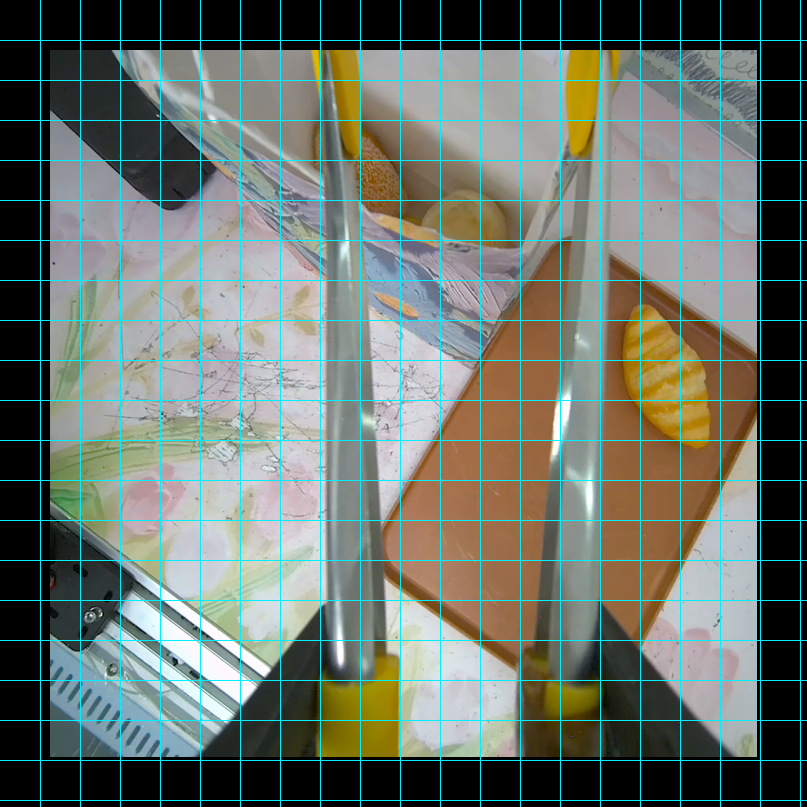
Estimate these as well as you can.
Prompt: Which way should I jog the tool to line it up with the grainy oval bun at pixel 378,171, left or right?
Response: Left.

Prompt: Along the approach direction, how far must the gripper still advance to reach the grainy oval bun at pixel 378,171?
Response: 324 mm.

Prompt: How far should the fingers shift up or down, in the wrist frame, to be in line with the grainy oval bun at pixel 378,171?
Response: 97 mm up.

